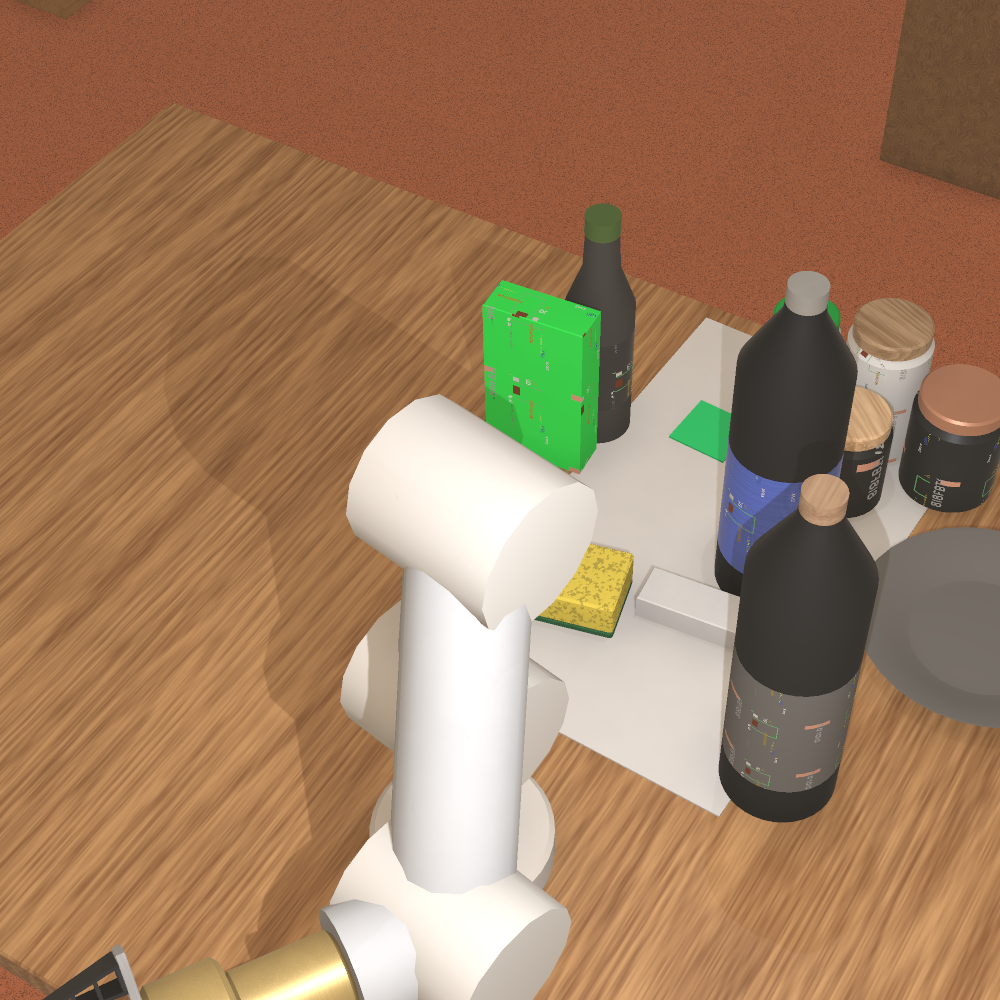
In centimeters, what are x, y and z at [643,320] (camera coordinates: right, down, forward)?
(13.6, -17.0, 170.6)

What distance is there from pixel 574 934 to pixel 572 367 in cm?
46.5

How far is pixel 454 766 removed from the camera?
3.451 ft

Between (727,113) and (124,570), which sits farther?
(727,113)

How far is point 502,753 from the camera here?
1061mm

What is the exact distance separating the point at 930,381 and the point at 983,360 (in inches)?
61.12

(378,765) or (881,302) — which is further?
(881,302)

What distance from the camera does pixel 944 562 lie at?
1.482 m

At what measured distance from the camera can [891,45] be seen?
3.592 meters

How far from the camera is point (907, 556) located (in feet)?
4.852

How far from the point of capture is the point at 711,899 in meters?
1.286

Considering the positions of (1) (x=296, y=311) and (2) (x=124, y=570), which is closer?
(2) (x=124, y=570)

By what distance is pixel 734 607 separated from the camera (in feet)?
4.705

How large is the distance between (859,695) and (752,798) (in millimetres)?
147

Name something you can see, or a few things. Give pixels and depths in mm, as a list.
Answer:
- bottle (797,657): 1183 mm
- jar (953,439): 1465 mm

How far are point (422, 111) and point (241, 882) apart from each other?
239.5 centimetres

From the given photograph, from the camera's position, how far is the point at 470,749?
105.0 cm

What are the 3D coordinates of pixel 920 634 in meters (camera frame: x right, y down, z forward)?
(0.336, 0.108, 1.440)
